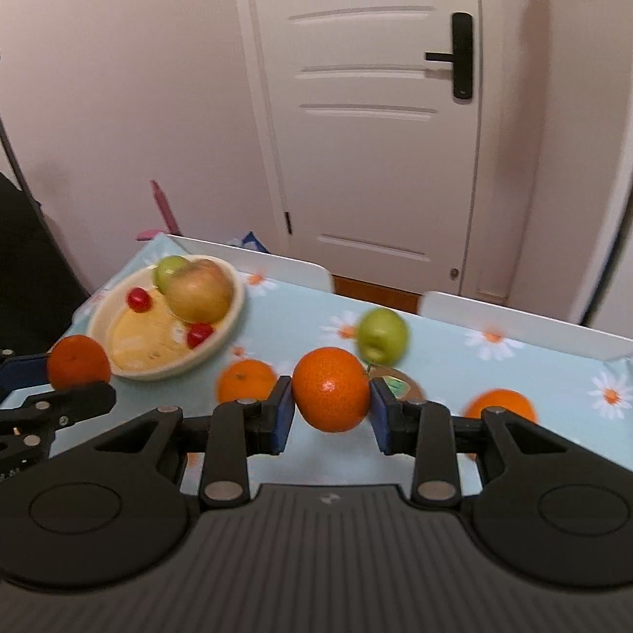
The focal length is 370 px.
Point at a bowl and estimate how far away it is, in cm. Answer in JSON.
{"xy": [111, 308], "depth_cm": 41.0}
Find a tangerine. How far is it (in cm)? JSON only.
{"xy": [330, 385], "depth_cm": 12.3}
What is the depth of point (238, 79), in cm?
111.4
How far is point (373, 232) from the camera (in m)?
1.41
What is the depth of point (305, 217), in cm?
151.1
